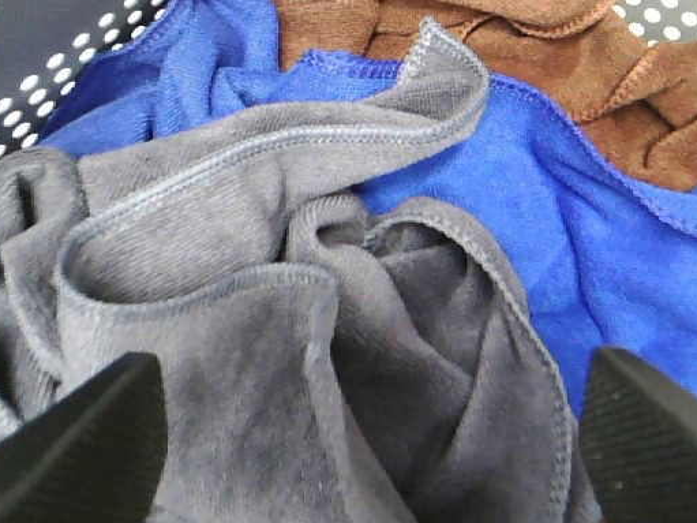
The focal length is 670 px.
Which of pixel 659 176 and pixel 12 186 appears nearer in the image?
pixel 12 186

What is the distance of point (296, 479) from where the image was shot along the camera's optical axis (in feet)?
0.63

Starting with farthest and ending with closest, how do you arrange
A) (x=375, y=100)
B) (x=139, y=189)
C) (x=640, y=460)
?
(x=375, y=100) > (x=139, y=189) > (x=640, y=460)

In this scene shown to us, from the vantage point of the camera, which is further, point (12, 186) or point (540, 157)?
point (540, 157)

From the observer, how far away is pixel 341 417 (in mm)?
156

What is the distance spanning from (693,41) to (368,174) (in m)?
0.14

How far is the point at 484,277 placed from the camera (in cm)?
21.2

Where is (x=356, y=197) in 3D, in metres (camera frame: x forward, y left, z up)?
(0.221, -0.003, 0.021)

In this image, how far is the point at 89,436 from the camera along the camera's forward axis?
0.09 meters

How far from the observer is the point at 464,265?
8.57 inches

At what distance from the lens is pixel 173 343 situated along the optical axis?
174 millimetres

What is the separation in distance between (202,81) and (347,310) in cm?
9.0

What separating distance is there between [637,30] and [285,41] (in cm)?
14.0

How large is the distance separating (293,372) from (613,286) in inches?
4.91

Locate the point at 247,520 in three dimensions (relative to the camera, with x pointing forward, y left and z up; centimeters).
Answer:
(18.9, 2.7, -7.0)

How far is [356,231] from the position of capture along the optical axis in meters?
0.21

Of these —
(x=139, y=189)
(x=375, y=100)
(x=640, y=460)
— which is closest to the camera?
(x=640, y=460)

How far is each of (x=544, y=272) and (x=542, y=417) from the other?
0.268 feet

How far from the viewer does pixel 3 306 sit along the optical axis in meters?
0.19

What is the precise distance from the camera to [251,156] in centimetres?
19.0

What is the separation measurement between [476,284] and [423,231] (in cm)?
2.4

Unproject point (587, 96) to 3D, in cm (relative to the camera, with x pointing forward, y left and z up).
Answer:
(25.6, -9.3, 6.4)

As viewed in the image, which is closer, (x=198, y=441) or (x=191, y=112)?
(x=198, y=441)
